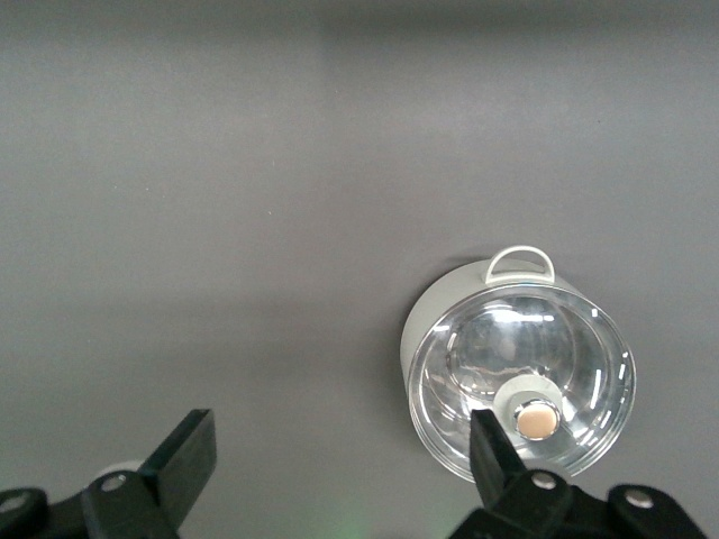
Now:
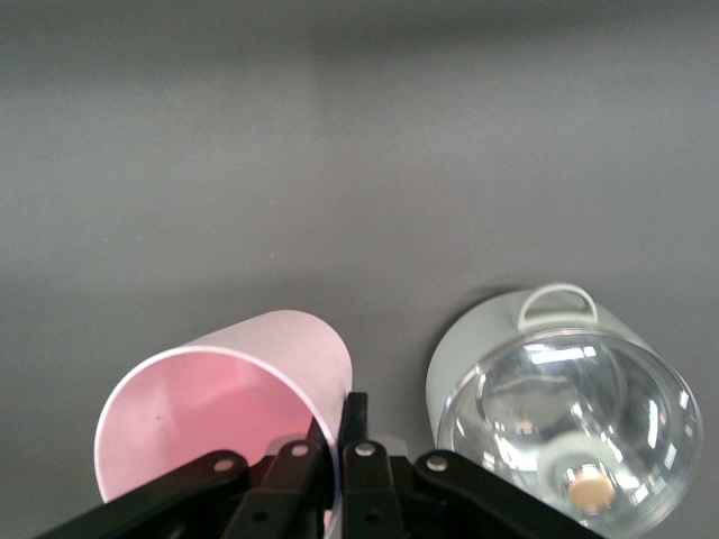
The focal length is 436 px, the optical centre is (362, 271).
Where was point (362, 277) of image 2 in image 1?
[350, 239]
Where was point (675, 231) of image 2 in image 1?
[629, 218]
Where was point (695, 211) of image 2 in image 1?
[647, 201]
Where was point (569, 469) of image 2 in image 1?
[519, 404]
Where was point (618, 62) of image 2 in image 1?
[588, 64]
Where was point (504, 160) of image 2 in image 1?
[485, 141]
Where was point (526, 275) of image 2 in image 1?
[497, 248]
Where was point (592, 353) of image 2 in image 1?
[550, 318]
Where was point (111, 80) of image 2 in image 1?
[135, 39]
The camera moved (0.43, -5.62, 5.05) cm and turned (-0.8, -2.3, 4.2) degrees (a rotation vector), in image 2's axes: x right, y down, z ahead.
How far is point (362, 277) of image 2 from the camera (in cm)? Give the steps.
In image 1: (350, 239)
Lens distortion: small
With the camera's turn undone = (350, 239) rotated by (0.8, 2.3, -4.2) degrees = (365, 233)
Shift in y = 233 - 277 = -44 px
Pixels from centre = 233 - 271 = -38 px
Depth = (focal length · move down - pixels from centre · move ahead) / shift = (436 · (-5.62) - (-38) · 5.05) / (-44) = (-2450.32 - (-191.9)) / (-44) = -2258.42 / (-44) = 51.3 cm
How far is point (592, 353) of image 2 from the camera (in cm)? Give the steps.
In image 1: (550, 318)
Lens distortion: small
With the camera's turn undone = (550, 318) rotated by (0.8, 2.3, -4.2) degrees = (574, 298)
Shift in y = 298 - 353 = -55 px
Pixels from centre = 298 - 271 = 27 px
Depth = (focal length · move down - pixels from centre · move ahead) / shift = (436 · (-5.62) - 27 · 5.05) / (-55) = (-2450.32 - 136.35) / (-55) = -2586.67 / (-55) = 47.0 cm
